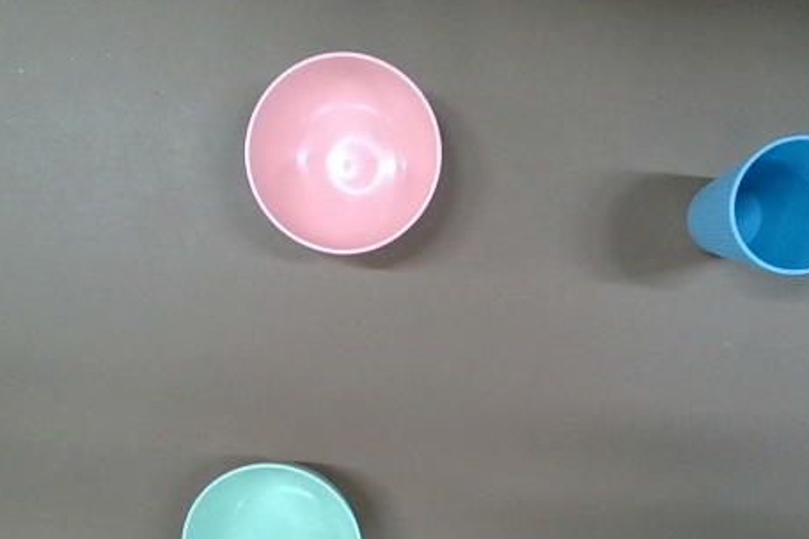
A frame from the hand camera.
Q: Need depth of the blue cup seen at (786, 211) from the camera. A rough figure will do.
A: about 48 centimetres
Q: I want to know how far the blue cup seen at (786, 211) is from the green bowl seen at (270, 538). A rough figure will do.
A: about 46 centimetres
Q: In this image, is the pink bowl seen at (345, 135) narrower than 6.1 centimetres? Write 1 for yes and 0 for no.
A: 0
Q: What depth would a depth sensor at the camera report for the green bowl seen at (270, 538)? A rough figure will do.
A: about 56 centimetres
